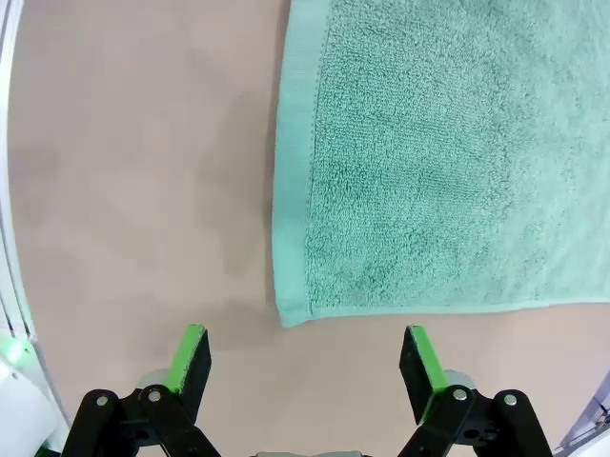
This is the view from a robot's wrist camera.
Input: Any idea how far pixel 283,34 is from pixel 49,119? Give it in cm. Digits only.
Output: 11.9
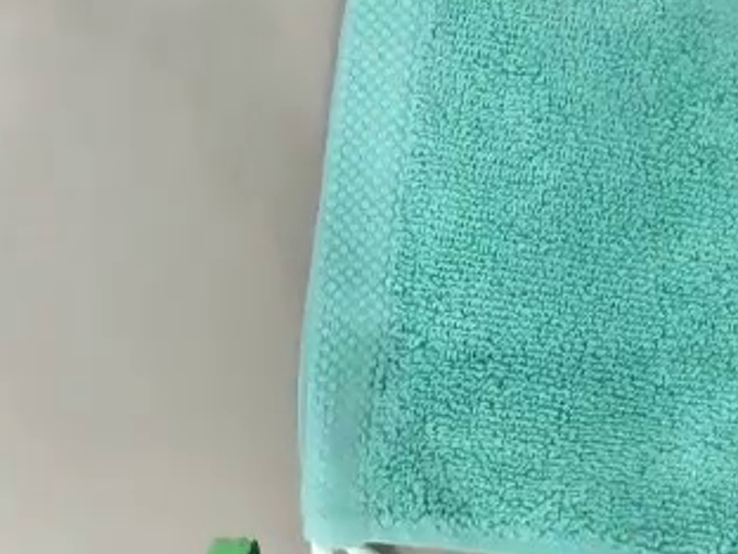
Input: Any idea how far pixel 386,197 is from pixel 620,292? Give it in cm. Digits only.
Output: 5.8
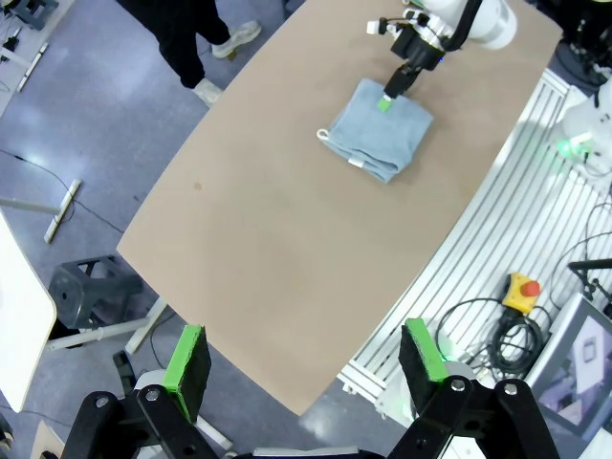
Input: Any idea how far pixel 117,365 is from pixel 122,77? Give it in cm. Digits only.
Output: 180.4
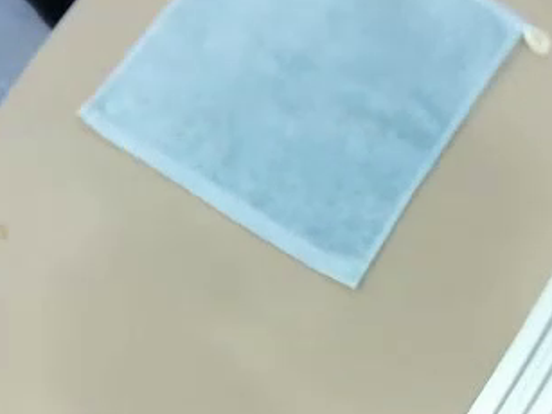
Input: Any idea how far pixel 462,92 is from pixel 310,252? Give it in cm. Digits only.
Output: 22.5
